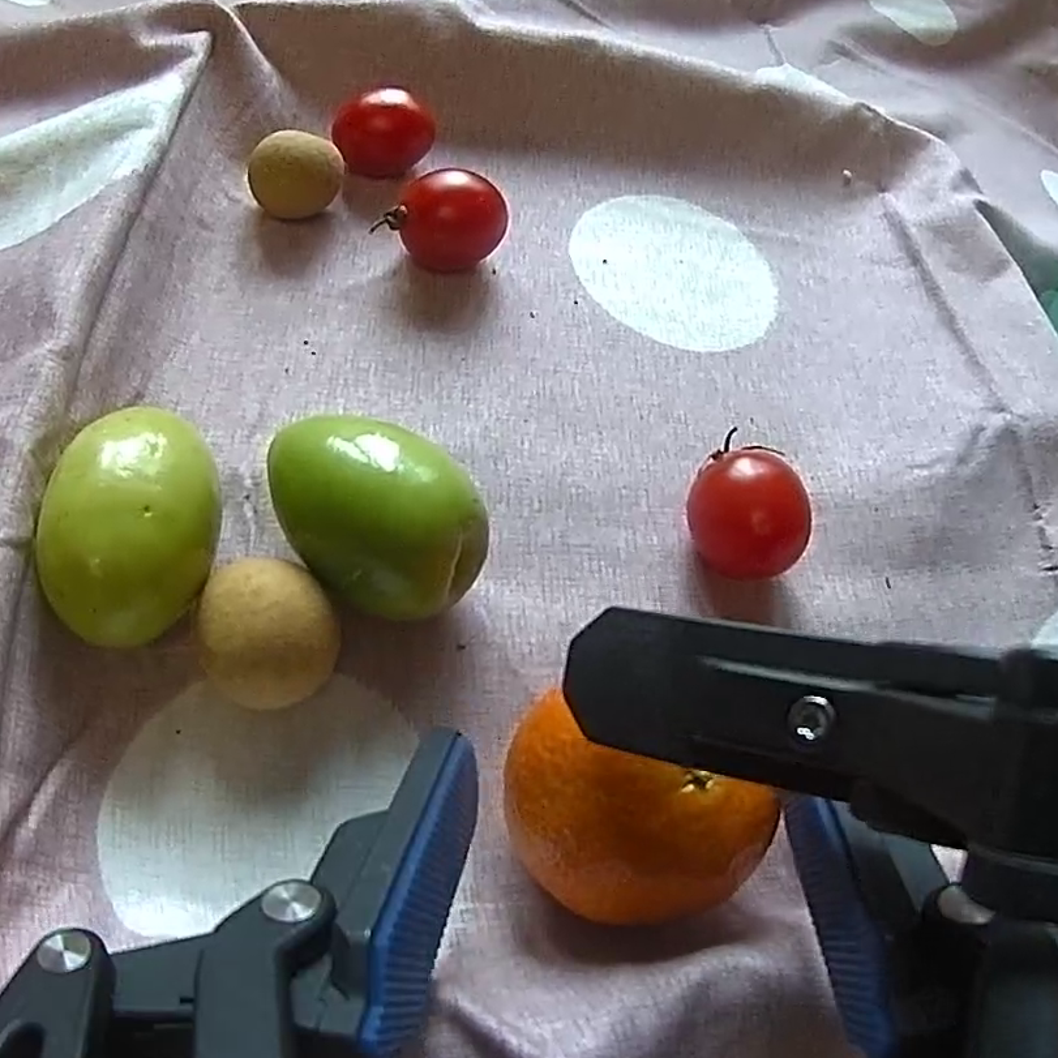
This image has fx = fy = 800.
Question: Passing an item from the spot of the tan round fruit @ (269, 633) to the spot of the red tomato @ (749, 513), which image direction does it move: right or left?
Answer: right

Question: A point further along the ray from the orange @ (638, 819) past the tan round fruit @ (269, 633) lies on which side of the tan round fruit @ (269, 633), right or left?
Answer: left

